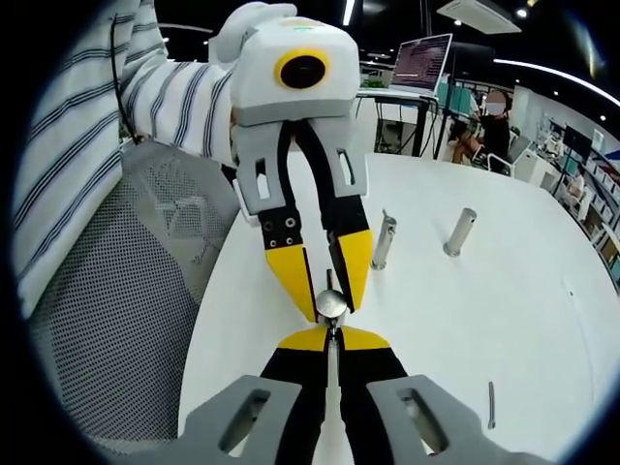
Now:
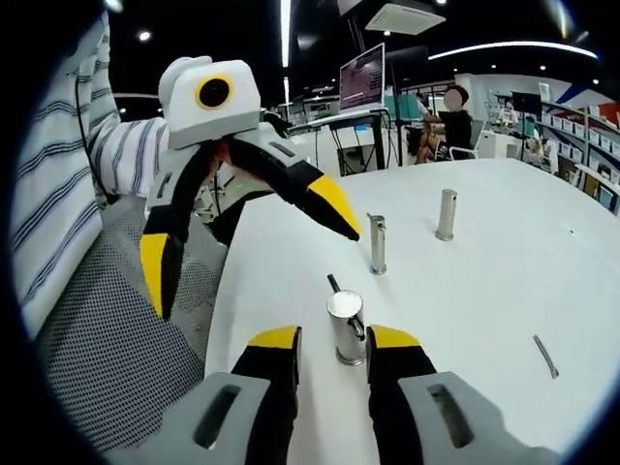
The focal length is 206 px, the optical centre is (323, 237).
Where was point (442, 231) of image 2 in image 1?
[450, 245]
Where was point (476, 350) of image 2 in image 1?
[434, 373]
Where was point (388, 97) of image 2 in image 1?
[443, 84]
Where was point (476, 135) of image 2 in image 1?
[519, 150]
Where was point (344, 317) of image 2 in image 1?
[326, 316]
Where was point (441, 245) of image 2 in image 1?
[445, 259]
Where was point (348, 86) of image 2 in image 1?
[404, 64]
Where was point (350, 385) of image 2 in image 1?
hidden
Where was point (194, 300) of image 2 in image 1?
[200, 248]
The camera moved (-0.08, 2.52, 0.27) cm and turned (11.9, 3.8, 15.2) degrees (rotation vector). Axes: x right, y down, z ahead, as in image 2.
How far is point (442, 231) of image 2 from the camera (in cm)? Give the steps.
Same point in image 1: (450, 245)
Lens distortion: too large to triangulate
Depth by eye ~ 22.9 cm
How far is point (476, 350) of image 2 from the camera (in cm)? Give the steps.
Same point in image 1: (434, 373)
Lens distortion: too large to triangulate
Depth by eye ~ 10.7 cm
